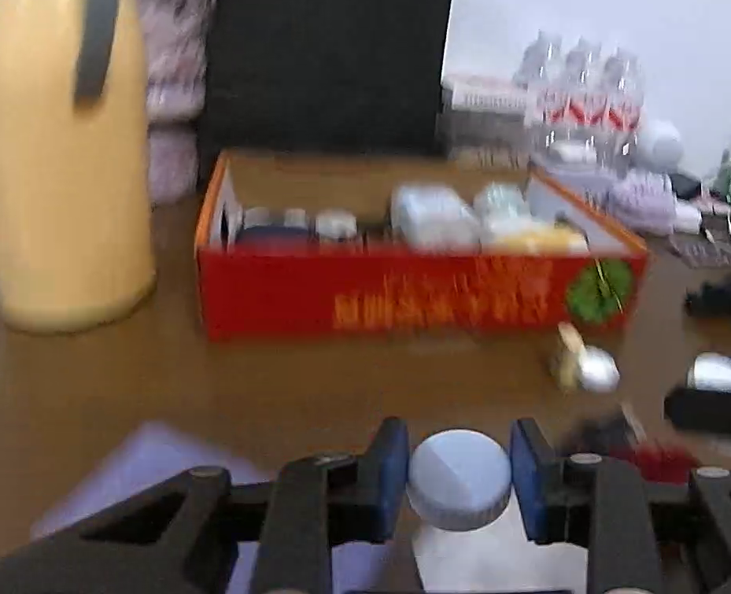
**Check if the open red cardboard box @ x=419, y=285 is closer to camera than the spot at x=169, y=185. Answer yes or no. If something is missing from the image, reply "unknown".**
Yes

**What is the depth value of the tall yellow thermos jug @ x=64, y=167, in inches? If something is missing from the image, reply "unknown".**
~13.4 inches

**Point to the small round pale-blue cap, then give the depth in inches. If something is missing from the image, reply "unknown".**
x=458, y=477, 5.2 inches

